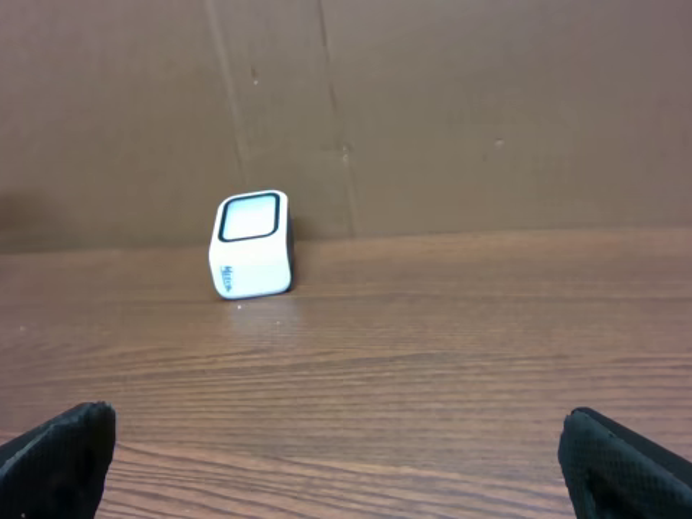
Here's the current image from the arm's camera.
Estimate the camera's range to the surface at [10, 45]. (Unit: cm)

65.0

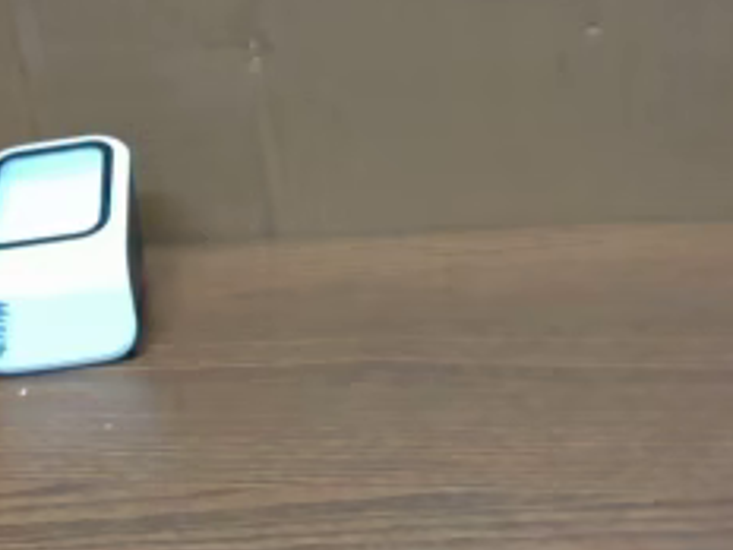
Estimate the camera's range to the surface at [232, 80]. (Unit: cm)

61.0

